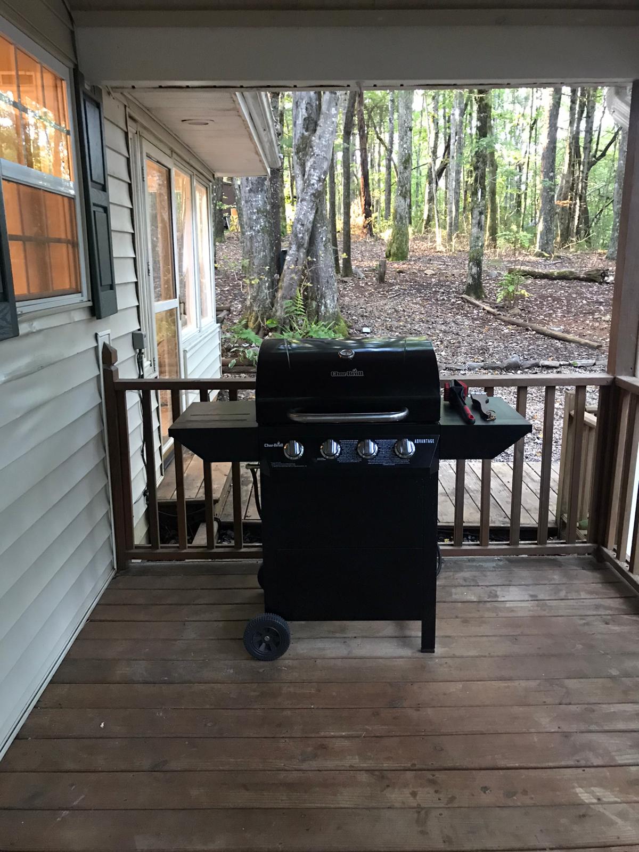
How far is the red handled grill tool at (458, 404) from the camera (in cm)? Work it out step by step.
Edge pixels: (456, 380), (466, 423)
Real span across the view: about 17.8 cm
Span in the image = sqrt((466 - 456)^2 + (423 - 380)^2) = 44 px
Focal length: about 630 px
Depth = focal length * real span / span in the image = 630 * 17.8 / 44 = 254.9 cm
